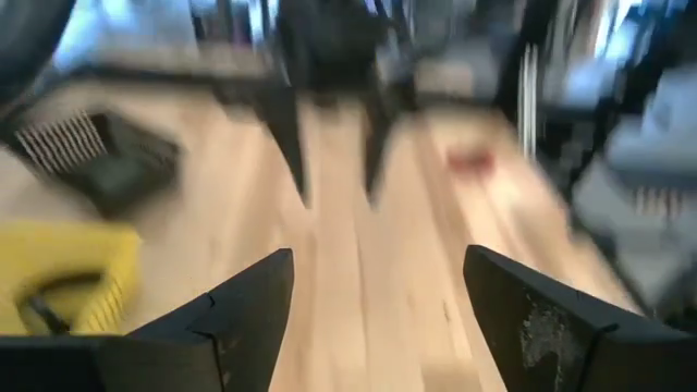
(1) Measure the sideways offset of the yellow tray at [51, 252] from the jaws.
Solution: Left: 25.4 cm.
(2) I need the approach-axis distance from the fingertips to the yellow tray at [51, 252].
Solution: 15.4 cm.
